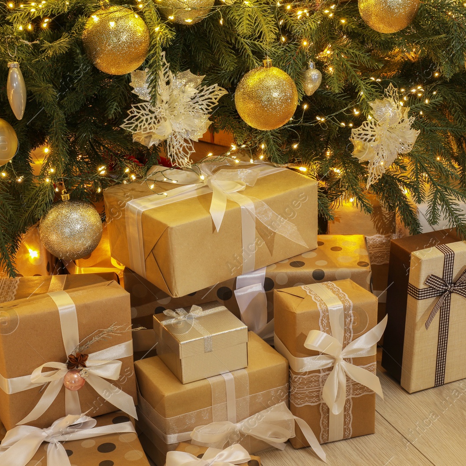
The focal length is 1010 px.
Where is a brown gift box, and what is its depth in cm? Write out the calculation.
Pixel: (196, 235)
Endpoints: (112, 244), (315, 216)
Size in pixels = sqrt((315 - 112)**2 + (244 - 216)**2) = 205 px
Physical size ~ 25.9 cm
Distance from the camera = focal length * physical size / size in pixels = 1010 * 25.9 / 205 = 127.6 cm
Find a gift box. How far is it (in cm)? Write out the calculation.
Pixel: (254, 287)
Endpoints: (134, 319), (386, 264)
Size in pixels = sqrt((386 - 134)**2 + (319 - 264)**2) = 258 px
Physical size ~ 34.1 cm
Distance from the camera = focal length * physical size / size in pixels = 1010 * 34.1 / 258 = 133.5 cm
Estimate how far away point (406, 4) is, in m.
1.25
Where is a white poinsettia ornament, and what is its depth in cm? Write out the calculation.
Pixel: (171, 111)
Endpoints: (154, 144), (191, 72)
Size in pixels = sqrt((191 - 154)**2 + (144 - 72)**2) = 81 px
Physical size ~ 10.3 cm
Distance from the camera = focal length * physical size / size in pixels = 1010 * 10.3 / 81 = 128.4 cm
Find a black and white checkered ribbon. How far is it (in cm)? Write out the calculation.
Pixel: (444, 300)
Endpoints: (435, 385), (453, 251)
Size in pixels = sqrt((453 - 435)**2 + (385 - 251)**2) = 135 px
Physical size ~ 17.4 cm
Distance from the camera = focal length * physical size / size in pixels = 1010 * 17.4 / 135 = 130.2 cm
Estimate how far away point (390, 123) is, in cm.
132.6
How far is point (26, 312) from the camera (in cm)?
113.4
